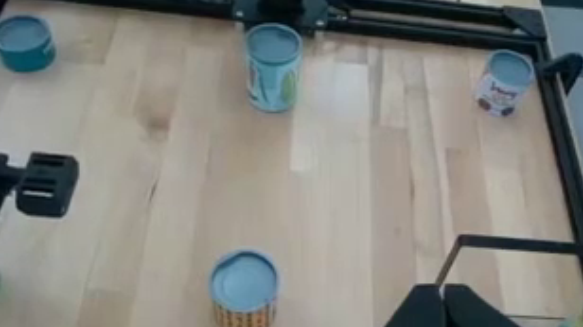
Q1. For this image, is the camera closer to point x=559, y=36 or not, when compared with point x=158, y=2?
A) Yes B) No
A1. B)

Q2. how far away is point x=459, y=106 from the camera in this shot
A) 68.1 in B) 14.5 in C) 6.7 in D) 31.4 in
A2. D)

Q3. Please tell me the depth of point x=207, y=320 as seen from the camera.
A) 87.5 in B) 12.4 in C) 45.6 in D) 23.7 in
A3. D)

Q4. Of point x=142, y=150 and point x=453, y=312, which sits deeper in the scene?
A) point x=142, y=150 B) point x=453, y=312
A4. A)

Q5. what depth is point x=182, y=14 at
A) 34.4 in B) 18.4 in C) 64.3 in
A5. A)

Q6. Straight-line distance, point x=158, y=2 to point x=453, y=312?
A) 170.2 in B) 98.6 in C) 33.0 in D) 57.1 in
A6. C)

